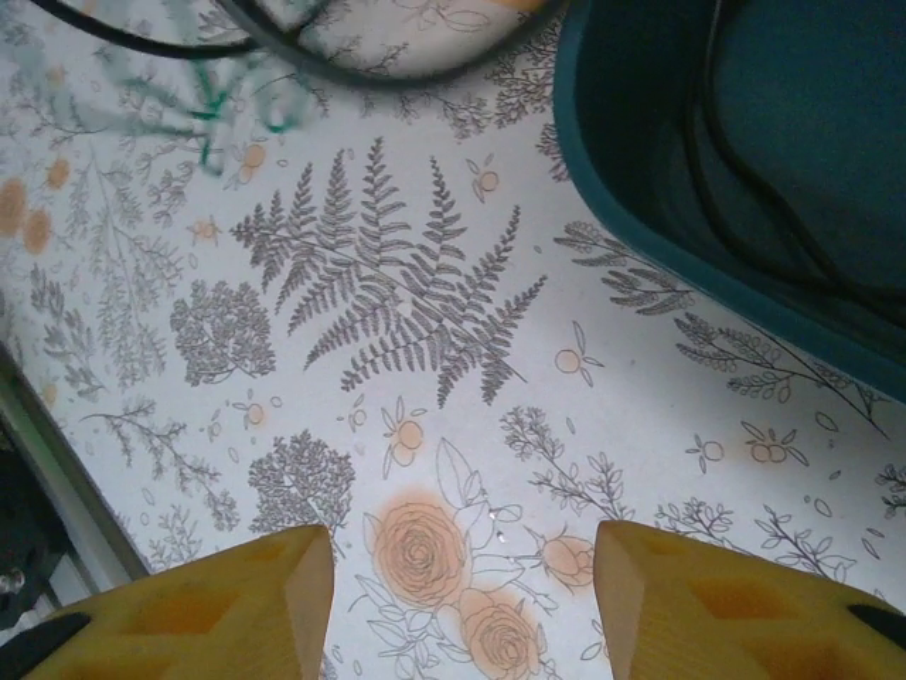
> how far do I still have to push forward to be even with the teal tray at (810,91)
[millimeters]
103
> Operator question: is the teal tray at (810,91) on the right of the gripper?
Yes.
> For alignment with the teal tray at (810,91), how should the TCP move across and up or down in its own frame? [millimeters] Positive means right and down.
[102, -70]
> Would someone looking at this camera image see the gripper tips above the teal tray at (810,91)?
No.
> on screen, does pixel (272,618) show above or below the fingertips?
Below.
